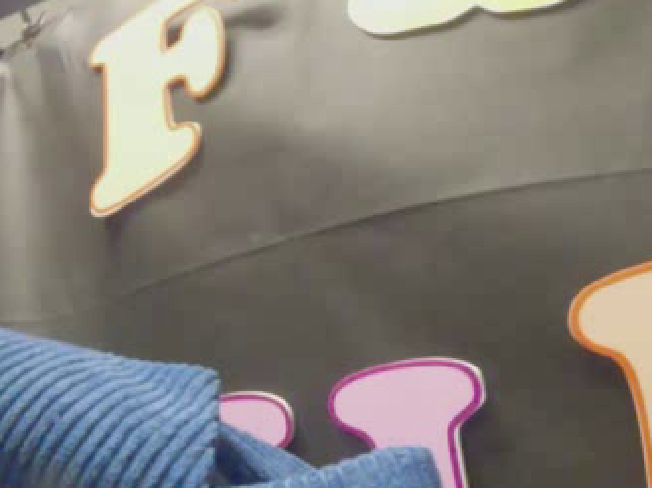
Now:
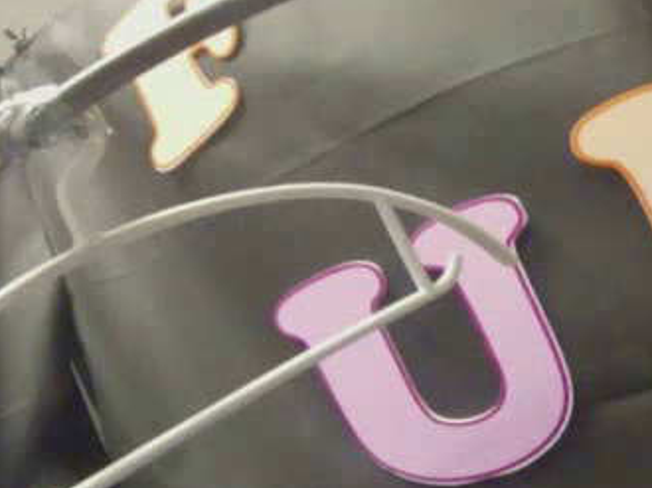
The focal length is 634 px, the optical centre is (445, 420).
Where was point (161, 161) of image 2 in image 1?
[97, 202]
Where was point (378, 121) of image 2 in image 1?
[341, 221]
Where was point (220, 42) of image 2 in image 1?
[201, 76]
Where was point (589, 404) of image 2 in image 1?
out of view
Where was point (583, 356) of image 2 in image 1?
out of view
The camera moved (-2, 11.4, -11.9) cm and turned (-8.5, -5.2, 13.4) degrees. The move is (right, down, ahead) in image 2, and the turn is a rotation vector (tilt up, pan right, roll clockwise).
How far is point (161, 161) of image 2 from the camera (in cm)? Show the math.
Same point in image 1: (97, 202)
Lens distortion: too large to triangulate
Depth: about 68.6 cm
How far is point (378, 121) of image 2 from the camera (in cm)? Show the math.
Same point in image 1: (341, 221)
Lens distortion: too large to triangulate
Depth: about 57.5 cm
